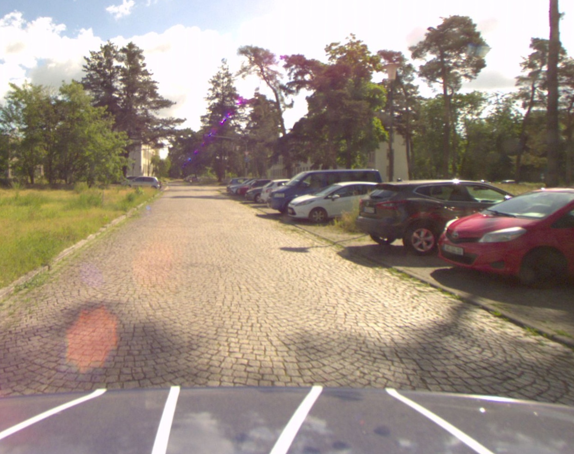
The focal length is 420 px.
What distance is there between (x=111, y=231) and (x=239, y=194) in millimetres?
20218

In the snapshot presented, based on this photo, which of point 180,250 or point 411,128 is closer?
point 180,250

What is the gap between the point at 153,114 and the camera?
198 ft

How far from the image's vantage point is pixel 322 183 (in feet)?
61.5

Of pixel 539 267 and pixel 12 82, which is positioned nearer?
pixel 539 267

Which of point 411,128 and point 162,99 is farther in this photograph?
point 411,128

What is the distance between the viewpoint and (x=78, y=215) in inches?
550

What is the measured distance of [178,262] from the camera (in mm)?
8406

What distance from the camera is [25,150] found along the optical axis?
31682 millimetres

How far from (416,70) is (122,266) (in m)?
71.2

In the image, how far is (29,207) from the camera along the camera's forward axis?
621 inches

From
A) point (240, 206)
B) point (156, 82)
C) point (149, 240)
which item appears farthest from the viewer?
point (156, 82)

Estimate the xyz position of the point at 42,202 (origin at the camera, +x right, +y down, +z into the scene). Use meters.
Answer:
(-10.99, -0.96, 16.87)

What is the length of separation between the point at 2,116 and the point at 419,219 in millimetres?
35726

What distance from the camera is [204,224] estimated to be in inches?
590

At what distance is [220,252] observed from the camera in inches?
389

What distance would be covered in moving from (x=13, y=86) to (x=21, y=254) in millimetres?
35914

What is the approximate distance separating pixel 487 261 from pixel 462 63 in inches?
1870

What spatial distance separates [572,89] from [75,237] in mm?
70665

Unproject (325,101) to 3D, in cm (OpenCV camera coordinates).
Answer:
(394, -1453, 5000)

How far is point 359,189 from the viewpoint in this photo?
54.9ft

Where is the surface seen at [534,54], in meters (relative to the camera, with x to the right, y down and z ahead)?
(33.55, -24.95, 68.85)

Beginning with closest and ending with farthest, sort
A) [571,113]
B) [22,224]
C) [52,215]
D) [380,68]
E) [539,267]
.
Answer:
[539,267] < [22,224] < [52,215] < [380,68] < [571,113]
